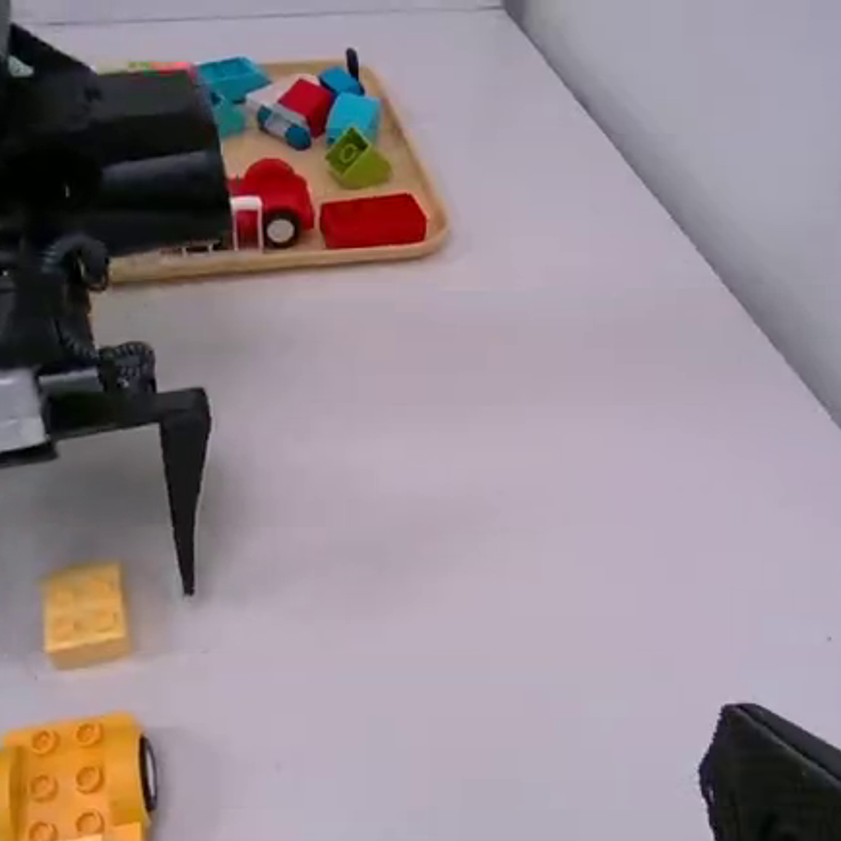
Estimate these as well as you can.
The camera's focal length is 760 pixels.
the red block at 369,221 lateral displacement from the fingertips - right by 1.1cm
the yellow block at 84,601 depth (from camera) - 31.7cm
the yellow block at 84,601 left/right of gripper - left
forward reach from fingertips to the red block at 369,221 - 44.0cm
